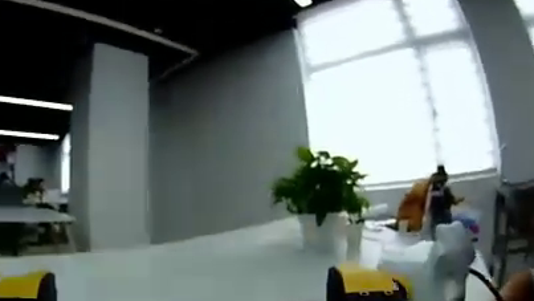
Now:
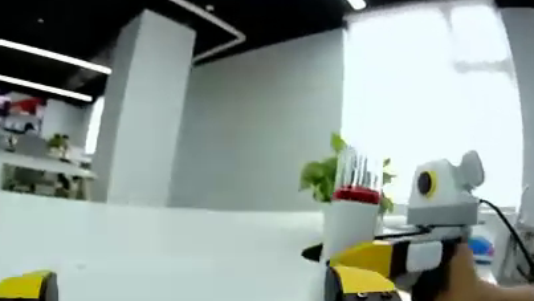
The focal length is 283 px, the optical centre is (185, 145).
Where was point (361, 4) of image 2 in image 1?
[307, 1]
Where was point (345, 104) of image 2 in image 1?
[307, 103]
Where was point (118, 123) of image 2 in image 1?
[88, 160]
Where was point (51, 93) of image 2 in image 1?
[18, 137]
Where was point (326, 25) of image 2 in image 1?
[276, 28]
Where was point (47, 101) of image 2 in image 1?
[15, 146]
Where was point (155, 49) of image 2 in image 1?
[112, 80]
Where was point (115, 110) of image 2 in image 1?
[83, 147]
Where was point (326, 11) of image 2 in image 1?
[275, 14]
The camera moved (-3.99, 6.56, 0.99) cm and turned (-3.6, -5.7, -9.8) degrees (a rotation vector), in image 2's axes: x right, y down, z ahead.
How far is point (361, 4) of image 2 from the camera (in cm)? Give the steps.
In image 1: (307, 1)
Lens distortion: too large to triangulate
Depth ~ 194.8 cm
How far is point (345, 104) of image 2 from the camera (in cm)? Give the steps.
In image 1: (307, 103)
Lens distortion: too large to triangulate
Depth ~ 237.9 cm
